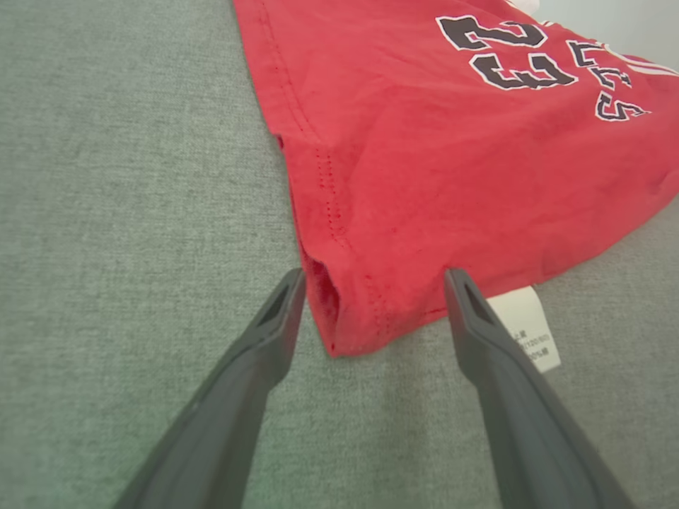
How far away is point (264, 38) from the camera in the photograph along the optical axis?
0.624ft

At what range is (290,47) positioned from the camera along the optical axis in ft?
0.63

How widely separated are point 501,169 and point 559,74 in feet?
0.47

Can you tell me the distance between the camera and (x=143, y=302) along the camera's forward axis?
0.361ft

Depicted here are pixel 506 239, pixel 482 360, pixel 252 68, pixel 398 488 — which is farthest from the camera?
pixel 252 68

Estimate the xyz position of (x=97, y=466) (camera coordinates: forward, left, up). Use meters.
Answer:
(0.090, 0.063, -0.055)

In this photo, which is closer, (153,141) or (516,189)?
(153,141)

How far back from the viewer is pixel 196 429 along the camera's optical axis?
6.2 cm

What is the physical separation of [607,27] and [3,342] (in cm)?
86.4

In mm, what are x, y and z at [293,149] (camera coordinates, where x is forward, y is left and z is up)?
(148, 18, 44)

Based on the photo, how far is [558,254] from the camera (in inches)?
6.05

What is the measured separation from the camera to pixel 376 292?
12.4 cm

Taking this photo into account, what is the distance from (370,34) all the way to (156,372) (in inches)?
8.79

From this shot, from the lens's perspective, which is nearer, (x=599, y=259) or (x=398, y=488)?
(x=398, y=488)

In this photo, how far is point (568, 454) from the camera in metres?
0.05

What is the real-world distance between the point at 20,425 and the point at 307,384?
75mm

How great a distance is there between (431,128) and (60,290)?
0.17m

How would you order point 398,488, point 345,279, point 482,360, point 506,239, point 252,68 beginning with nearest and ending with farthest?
point 482,360
point 398,488
point 345,279
point 506,239
point 252,68

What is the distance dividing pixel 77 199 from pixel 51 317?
41 mm

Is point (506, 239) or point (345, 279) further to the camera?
point (506, 239)

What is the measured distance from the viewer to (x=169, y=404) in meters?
0.10

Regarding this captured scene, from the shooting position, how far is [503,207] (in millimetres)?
162

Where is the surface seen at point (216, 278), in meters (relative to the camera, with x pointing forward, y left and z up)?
(0.118, 0.040, -0.008)
